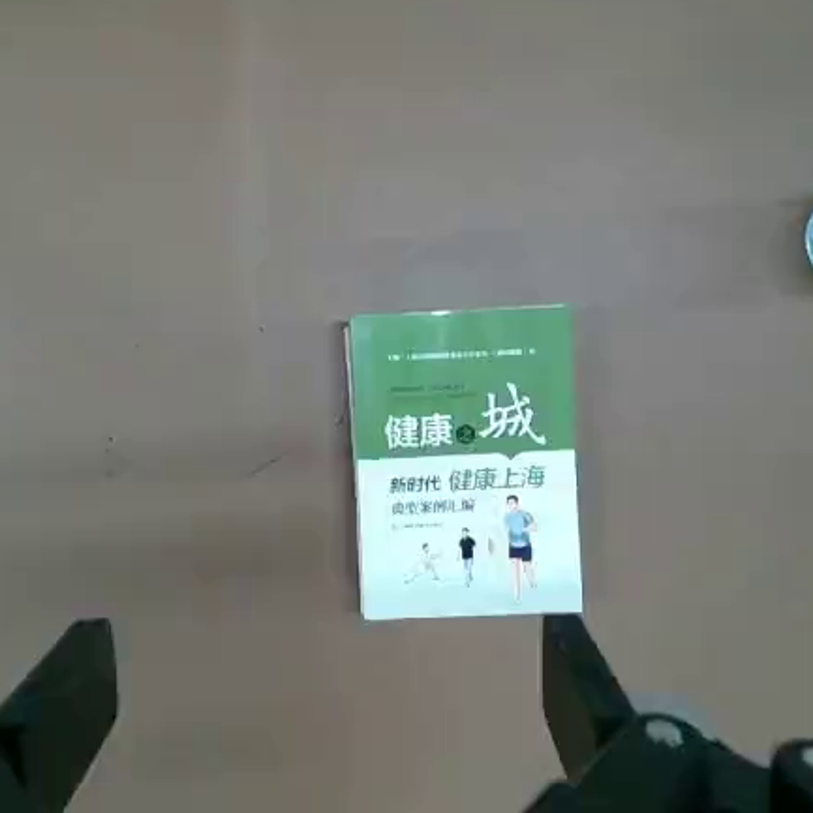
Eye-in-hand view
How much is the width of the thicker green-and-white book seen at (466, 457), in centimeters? 17.5 centimeters
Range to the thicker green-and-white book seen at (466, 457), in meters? 0.571 meters
